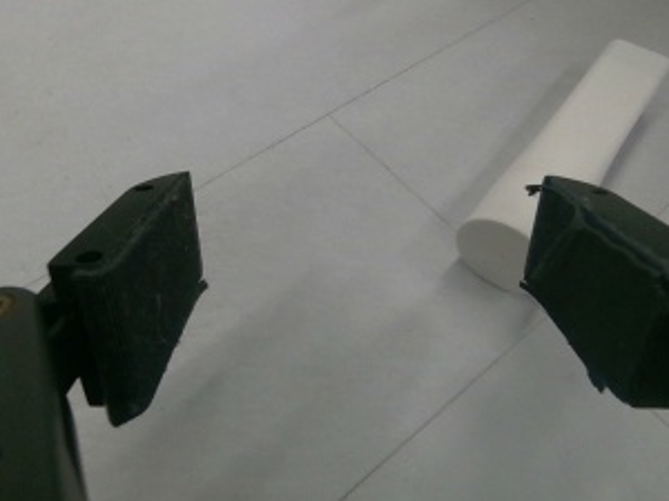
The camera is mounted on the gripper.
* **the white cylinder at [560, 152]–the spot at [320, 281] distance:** 7 centimetres
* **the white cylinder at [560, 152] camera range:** 13 centimetres
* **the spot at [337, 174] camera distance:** 15 centimetres
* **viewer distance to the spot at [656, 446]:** 11 centimetres
